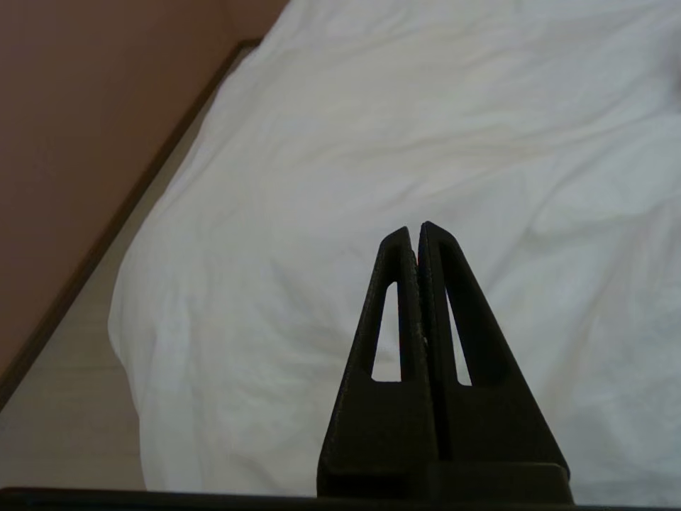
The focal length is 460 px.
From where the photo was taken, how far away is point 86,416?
985mm

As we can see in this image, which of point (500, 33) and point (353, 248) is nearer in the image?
point (353, 248)

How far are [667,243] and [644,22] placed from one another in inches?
14.47

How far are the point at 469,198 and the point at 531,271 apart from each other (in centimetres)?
6.2

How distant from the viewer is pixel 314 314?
1.060 ft

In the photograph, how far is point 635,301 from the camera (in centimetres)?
24.5

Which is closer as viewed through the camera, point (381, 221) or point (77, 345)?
point (381, 221)

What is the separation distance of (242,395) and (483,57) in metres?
0.408

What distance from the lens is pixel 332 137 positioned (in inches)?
15.82

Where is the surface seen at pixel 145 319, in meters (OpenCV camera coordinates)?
(-0.165, 0.055, 0.410)

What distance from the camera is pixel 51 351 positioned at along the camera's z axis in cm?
113.9

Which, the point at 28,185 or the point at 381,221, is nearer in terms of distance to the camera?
the point at 381,221

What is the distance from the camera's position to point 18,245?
112.5 cm

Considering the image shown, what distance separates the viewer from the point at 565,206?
11.44 inches

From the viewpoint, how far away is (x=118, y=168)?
1.454 metres

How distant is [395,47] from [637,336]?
0.408 meters

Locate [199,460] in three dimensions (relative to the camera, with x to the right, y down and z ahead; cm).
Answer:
(-10.4, 15.3, 35.3)

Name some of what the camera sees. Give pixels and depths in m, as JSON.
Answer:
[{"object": "duvet", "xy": [459, 177], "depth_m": 0.311}, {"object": "pale floor", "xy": [54, 419], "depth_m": 0.999}, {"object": "brown wall", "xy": [26, 142], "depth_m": 1.157}]
